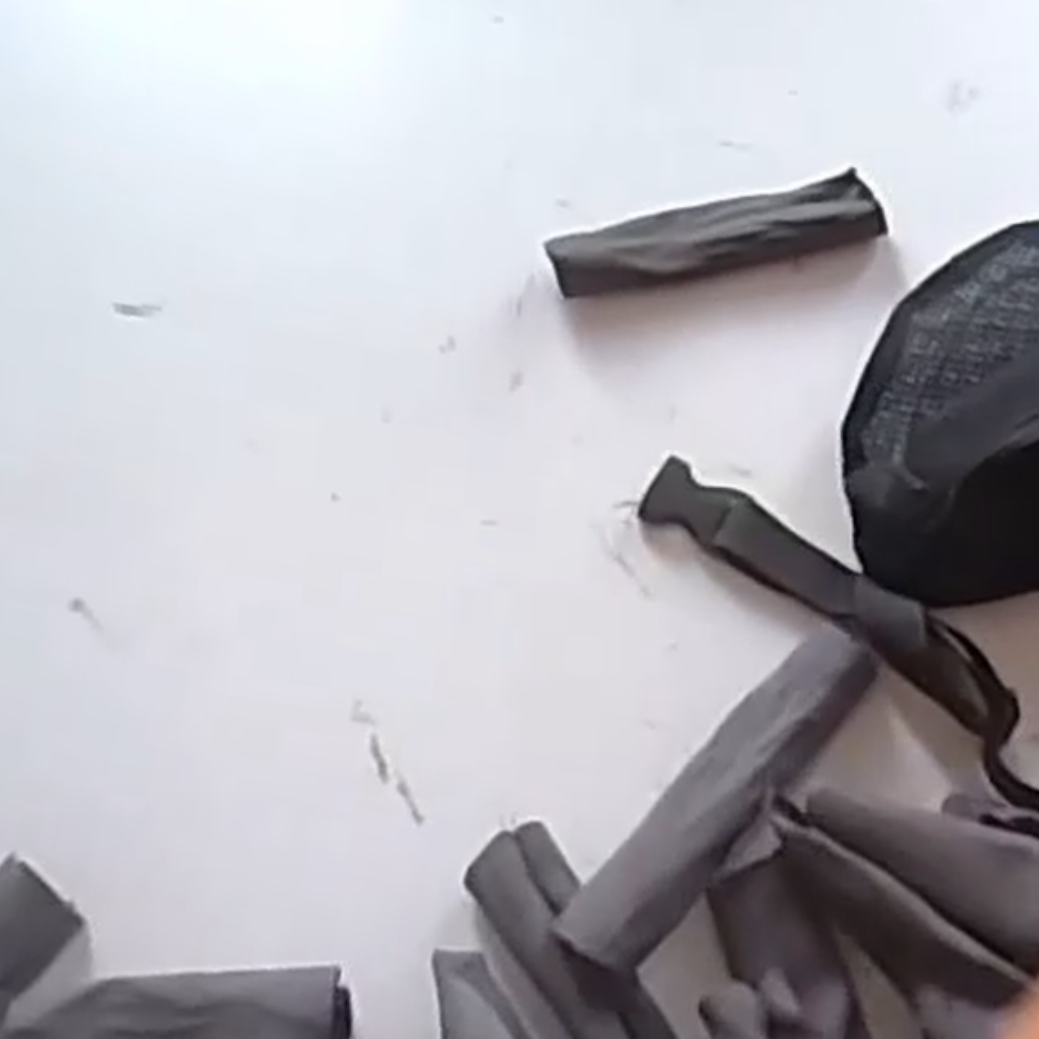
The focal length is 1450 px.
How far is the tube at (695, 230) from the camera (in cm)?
64.3
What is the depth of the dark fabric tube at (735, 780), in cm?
52.0
